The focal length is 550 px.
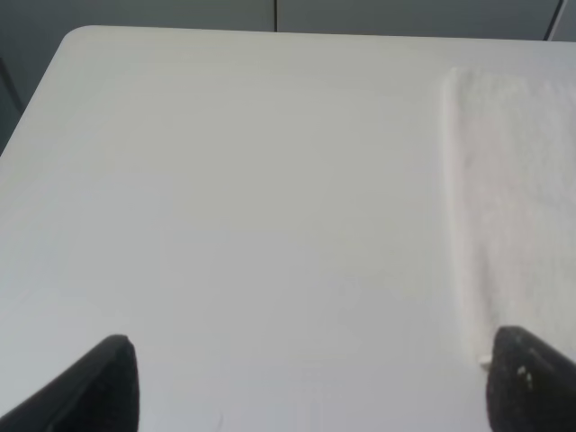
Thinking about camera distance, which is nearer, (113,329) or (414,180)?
(113,329)

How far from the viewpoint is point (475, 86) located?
611 mm

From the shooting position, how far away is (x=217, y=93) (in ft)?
1.946

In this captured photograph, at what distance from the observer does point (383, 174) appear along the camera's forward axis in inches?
20.48

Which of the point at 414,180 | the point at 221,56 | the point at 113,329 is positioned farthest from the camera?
the point at 221,56

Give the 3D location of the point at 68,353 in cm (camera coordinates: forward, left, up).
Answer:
(39.1, 15.4, -9.9)

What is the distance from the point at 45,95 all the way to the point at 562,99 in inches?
21.74

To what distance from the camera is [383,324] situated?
417mm

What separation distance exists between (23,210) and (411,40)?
474 mm

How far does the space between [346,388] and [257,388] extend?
61mm

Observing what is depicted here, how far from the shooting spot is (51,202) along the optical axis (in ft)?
1.587

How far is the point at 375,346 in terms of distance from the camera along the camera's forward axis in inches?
15.92

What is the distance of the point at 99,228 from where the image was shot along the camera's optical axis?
0.468m

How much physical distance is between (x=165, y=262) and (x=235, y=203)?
8.5 centimetres

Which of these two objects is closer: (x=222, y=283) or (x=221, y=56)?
(x=222, y=283)

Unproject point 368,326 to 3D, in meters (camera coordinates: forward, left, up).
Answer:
(0.415, -0.062, -0.086)

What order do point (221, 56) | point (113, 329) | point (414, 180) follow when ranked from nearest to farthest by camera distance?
point (113, 329), point (414, 180), point (221, 56)

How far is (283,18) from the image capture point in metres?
0.764

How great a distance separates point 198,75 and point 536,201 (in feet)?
1.218

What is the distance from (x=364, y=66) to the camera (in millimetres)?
632

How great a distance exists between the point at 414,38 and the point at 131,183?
389 millimetres

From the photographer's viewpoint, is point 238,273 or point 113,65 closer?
point 238,273

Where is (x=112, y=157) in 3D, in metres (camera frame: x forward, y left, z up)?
(0.524, 0.165, 0.054)
